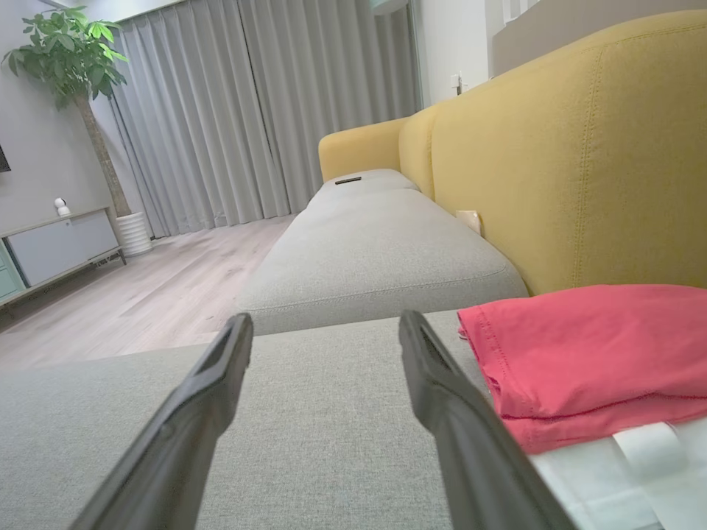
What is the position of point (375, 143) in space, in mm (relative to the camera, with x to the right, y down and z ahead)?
(162, -910, 2827)

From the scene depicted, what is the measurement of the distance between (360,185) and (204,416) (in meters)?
1.881

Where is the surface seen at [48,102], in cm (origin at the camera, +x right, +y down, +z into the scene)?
(-251.5, -135.4, 282.2)

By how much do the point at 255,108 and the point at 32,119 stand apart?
72.74 inches

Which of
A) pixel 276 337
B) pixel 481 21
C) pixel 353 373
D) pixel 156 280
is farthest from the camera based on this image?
pixel 156 280

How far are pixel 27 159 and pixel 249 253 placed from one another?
1.835m

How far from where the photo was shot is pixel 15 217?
7.636 ft

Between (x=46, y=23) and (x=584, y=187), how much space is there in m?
3.720

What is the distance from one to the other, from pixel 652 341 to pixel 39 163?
3646mm

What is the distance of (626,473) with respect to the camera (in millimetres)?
189

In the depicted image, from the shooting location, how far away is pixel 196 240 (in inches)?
133.66

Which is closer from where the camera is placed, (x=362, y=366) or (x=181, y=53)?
(x=362, y=366)

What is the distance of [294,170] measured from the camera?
3780 mm

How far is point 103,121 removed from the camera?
3.429m

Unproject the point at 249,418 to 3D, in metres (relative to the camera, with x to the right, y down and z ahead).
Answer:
(-0.088, 0.131, 0.293)

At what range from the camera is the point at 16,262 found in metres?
1.919

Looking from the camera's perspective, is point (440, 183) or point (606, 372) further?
point (440, 183)

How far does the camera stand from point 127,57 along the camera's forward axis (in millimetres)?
3445

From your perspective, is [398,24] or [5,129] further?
[398,24]

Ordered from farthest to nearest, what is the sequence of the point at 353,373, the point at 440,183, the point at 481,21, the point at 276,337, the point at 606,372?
the point at 481,21, the point at 440,183, the point at 276,337, the point at 353,373, the point at 606,372

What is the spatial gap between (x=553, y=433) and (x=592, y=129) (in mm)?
473

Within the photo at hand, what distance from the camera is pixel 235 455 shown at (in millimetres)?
256

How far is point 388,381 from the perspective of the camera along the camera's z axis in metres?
0.317
